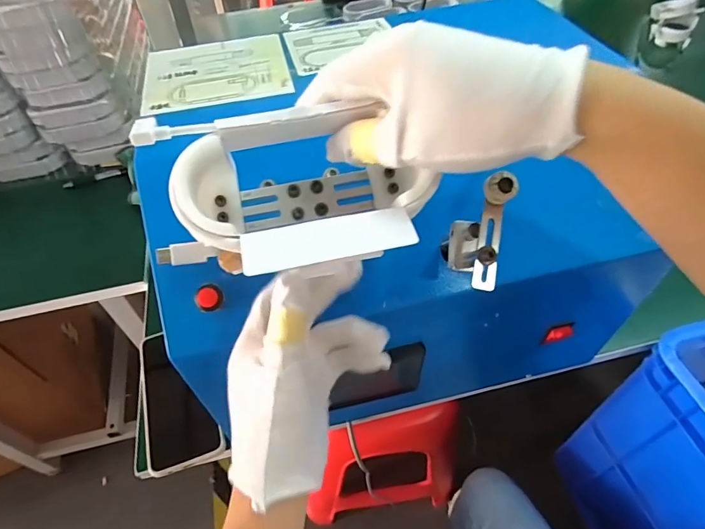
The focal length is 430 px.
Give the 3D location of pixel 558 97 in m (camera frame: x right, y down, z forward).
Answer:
(0.080, -0.065, 0.171)

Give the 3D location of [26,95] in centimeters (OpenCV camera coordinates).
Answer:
(-51.3, -26.6, 65.0)

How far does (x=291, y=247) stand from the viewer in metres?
0.199

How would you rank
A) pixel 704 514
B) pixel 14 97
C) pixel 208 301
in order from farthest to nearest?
pixel 14 97, pixel 704 514, pixel 208 301

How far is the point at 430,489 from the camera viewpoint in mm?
901

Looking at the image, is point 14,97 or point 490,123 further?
point 14,97

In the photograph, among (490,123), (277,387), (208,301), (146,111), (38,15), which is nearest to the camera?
(490,123)

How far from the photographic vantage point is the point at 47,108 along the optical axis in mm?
667

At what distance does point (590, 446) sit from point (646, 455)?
4.71 inches

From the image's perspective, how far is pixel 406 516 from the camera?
104.3 cm

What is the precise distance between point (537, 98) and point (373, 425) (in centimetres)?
73.4

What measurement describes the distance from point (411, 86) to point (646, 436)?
579mm

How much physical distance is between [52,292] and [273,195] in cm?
69.3

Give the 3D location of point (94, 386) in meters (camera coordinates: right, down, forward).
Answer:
(-0.756, 0.356, 1.216)

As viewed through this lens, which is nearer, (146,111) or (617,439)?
(146,111)

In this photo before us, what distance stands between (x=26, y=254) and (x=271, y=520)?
2.401 feet

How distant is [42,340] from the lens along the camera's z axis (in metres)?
1.020

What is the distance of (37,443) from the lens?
1.033 m

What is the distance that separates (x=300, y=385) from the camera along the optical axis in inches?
9.17

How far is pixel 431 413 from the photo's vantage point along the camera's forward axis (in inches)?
31.98

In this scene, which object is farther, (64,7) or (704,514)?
(64,7)

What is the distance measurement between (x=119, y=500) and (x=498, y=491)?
3.571 feet

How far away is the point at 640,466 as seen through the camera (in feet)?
1.894
